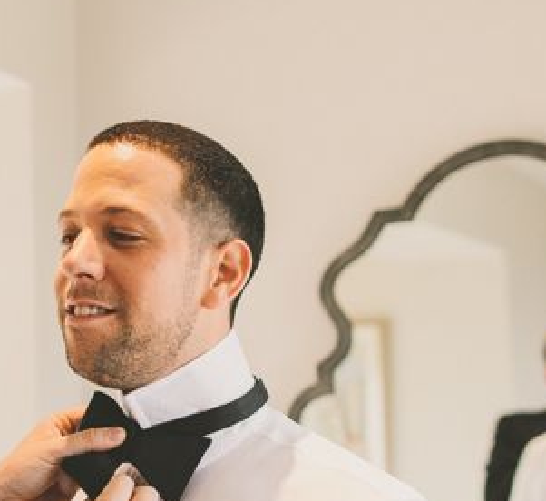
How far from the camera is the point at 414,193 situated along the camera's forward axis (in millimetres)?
2625

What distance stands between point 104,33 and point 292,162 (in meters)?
0.65

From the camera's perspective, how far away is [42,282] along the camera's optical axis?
9.71 ft

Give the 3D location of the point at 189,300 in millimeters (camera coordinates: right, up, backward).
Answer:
(-103, -62, -1525)

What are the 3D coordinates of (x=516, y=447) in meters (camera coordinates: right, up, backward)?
(0.49, -0.40, -2.47)

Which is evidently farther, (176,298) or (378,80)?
(378,80)

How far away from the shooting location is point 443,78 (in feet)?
8.73

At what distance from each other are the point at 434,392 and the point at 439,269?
26cm

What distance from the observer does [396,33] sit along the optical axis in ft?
8.92

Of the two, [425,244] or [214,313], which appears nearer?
[214,313]

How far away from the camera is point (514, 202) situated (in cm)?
254

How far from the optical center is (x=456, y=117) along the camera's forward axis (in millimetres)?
2639

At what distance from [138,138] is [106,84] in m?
1.58

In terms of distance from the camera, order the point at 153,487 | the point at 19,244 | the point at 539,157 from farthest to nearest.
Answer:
1. the point at 19,244
2. the point at 539,157
3. the point at 153,487

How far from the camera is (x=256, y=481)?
1493 mm

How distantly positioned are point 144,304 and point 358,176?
4.31 ft

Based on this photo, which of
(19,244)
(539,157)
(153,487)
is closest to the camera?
(153,487)

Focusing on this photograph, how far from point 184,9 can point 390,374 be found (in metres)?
1.03

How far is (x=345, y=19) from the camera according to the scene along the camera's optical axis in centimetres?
279

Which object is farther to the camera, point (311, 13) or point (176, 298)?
point (311, 13)

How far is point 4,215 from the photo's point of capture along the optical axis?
2969 mm

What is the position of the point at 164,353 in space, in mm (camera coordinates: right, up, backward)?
(-133, -125, -1503)

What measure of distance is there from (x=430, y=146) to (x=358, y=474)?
4.29ft
